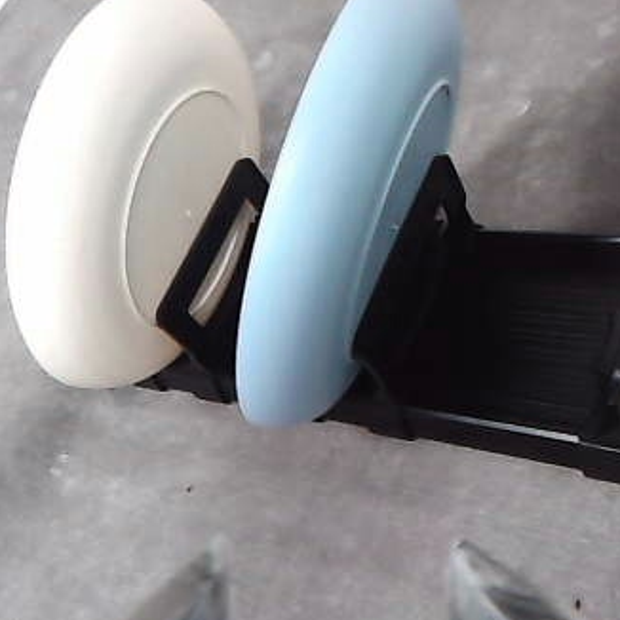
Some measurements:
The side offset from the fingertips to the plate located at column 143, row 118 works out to 84 mm to the left.
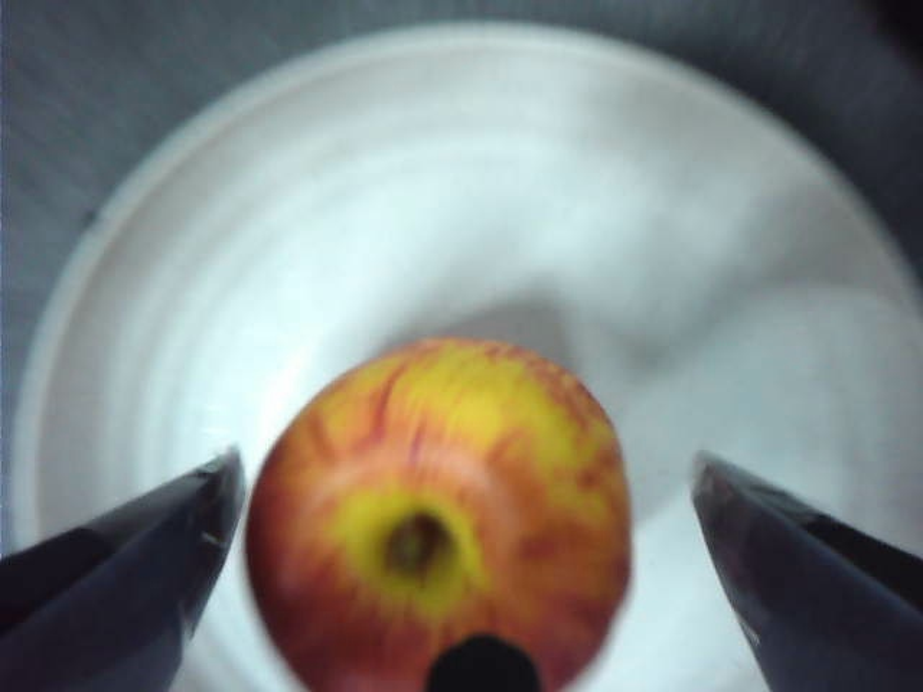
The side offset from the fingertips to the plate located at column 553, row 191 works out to 18 mm to the right.
